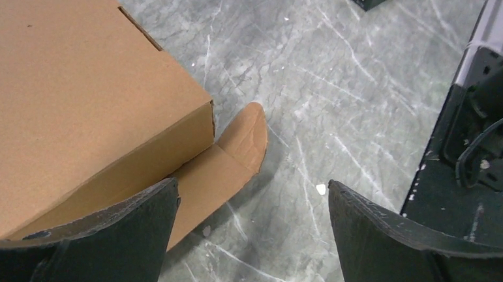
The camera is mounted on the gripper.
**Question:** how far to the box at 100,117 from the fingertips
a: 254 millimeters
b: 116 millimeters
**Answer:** b

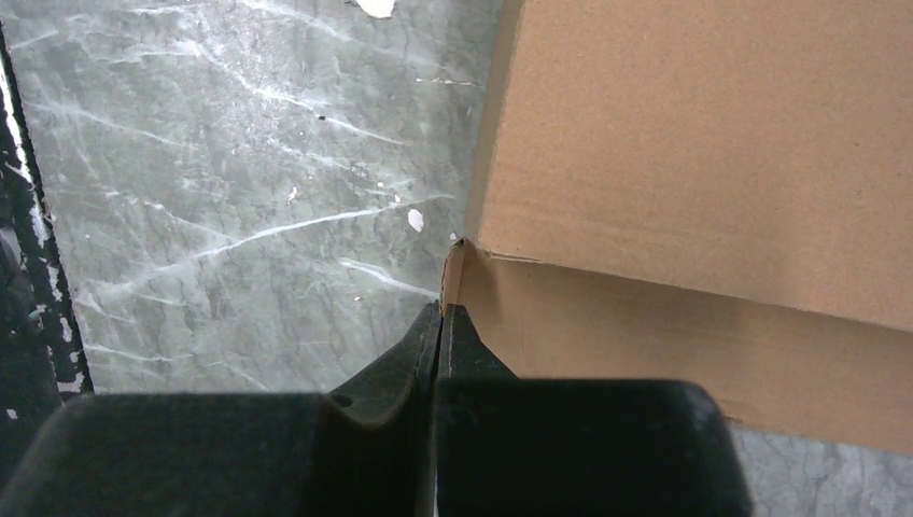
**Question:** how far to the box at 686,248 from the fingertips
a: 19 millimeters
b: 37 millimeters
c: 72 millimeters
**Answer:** c

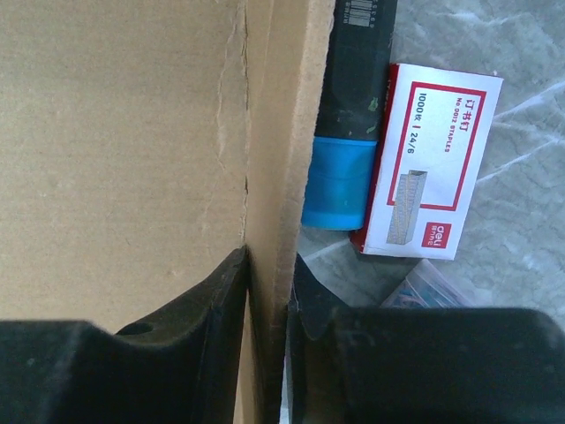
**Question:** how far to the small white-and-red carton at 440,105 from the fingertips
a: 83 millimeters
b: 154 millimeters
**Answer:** a

